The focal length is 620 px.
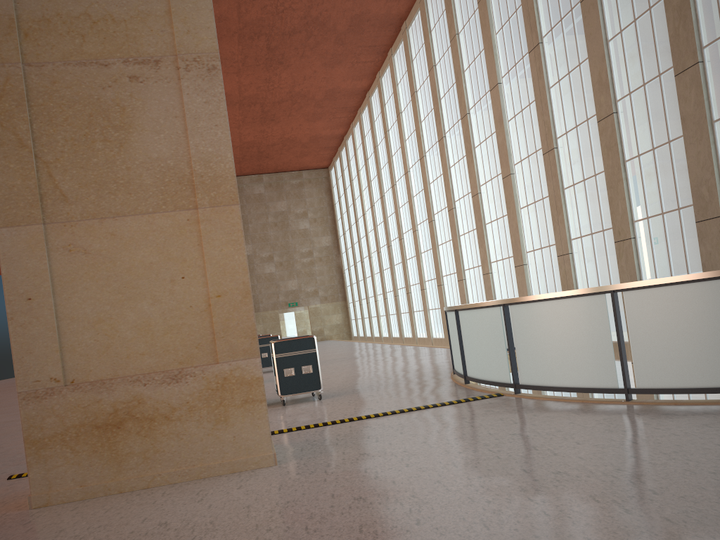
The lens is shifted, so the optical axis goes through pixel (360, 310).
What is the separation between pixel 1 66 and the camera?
25.8 feet

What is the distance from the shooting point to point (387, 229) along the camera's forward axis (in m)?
43.2

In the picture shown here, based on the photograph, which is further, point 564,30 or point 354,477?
point 564,30

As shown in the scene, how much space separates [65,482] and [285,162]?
53586 mm

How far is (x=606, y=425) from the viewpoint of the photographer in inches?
313

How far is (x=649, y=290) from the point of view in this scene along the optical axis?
349 inches

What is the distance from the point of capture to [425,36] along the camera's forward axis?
3085 centimetres

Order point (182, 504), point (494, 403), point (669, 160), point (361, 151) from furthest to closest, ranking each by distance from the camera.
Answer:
1. point (361, 151)
2. point (669, 160)
3. point (494, 403)
4. point (182, 504)

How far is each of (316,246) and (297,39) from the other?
30174mm

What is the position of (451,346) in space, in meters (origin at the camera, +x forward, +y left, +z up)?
(15.99, -2.34, -0.93)

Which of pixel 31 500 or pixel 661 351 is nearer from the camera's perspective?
pixel 31 500

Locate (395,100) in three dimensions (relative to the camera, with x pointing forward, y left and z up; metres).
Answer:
(37.21, -2.12, 12.60)

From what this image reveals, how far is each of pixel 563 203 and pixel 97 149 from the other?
52.5 feet

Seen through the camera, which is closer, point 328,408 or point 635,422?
point 635,422

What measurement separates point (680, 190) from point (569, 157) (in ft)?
17.0

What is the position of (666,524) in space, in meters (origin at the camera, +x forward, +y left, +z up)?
(4.52, -2.23, -1.55)

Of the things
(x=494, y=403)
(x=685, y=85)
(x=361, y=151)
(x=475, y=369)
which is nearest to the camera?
(x=494, y=403)

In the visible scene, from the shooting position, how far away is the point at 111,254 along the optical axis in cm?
804

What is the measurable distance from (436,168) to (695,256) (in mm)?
18702

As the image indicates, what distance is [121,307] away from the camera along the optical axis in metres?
8.04

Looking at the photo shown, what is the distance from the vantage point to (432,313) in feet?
118

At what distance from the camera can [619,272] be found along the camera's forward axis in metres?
17.9

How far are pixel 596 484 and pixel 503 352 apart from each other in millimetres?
6022
